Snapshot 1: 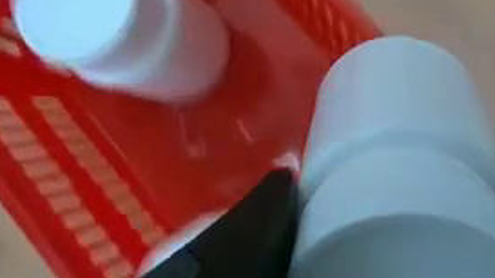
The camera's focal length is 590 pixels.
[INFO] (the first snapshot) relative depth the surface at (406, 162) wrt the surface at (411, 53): -3.2 centimeters
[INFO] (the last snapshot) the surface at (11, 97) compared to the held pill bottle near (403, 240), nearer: the held pill bottle near (403, 240)
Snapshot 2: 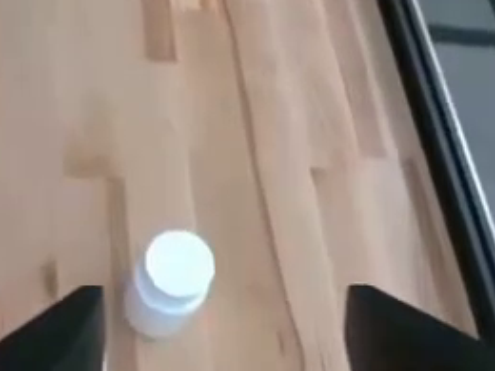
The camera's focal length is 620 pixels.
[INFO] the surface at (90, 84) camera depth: 42.7 centimeters
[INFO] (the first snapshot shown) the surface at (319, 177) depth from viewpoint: 9.3 centimeters
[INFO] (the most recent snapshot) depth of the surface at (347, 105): 49.2 centimeters
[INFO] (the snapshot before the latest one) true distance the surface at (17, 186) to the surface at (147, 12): 6.8 centimeters
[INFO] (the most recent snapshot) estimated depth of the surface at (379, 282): 42.3 centimeters
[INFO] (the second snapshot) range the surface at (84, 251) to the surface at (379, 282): 19.6 centimeters
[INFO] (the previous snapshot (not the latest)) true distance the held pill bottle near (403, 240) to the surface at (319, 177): 2.2 centimeters
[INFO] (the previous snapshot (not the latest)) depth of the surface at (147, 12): 16.2 centimeters
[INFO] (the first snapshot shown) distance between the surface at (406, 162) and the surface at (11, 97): 16.9 centimeters
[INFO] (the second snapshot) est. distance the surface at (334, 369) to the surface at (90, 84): 24.9 centimeters
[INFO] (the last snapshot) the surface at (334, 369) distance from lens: 38.3 centimeters
